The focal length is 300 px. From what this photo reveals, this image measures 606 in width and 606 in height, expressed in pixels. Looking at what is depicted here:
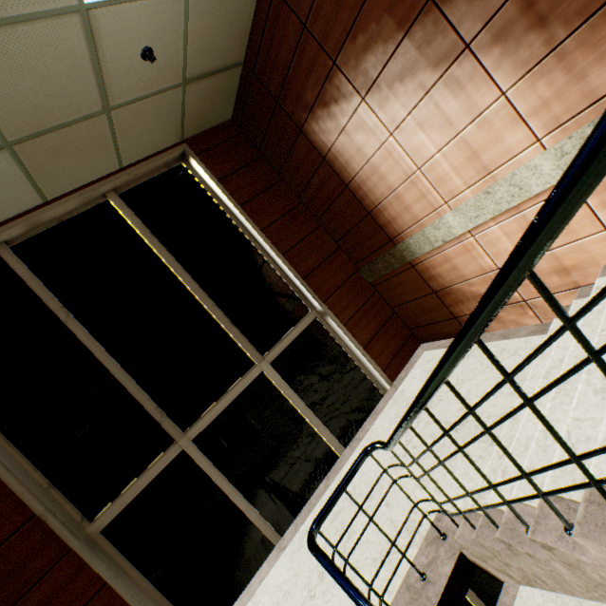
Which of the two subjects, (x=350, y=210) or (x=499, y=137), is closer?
(x=499, y=137)

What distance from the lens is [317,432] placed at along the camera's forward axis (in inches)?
177

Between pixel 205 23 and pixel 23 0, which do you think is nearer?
pixel 23 0

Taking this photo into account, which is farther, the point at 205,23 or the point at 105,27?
the point at 205,23

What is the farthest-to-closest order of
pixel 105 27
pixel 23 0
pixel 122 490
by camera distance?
1. pixel 122 490
2. pixel 105 27
3. pixel 23 0

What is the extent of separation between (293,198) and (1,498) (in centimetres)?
511

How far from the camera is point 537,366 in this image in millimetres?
2926

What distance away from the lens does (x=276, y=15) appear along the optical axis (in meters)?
3.48

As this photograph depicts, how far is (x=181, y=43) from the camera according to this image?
3.27m

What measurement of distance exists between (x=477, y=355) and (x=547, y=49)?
316 cm

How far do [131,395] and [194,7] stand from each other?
4281 mm

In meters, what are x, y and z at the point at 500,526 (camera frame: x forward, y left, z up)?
(1.70, -1.11, -1.25)

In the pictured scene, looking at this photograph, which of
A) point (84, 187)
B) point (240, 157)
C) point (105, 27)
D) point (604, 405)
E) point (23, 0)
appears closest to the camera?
point (604, 405)

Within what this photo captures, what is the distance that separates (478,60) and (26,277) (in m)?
5.15

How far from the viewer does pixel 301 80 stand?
3778 millimetres

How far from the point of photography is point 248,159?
5.01m

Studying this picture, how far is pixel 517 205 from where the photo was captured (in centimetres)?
305

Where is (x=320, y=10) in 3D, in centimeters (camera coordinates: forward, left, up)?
(314, -18, 302)

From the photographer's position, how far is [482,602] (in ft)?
15.6

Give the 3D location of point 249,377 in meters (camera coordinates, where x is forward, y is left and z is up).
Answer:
(4.30, 0.76, -1.06)

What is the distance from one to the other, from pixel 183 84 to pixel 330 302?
351 centimetres

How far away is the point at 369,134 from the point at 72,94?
307 cm

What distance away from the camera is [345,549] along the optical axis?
2996 mm
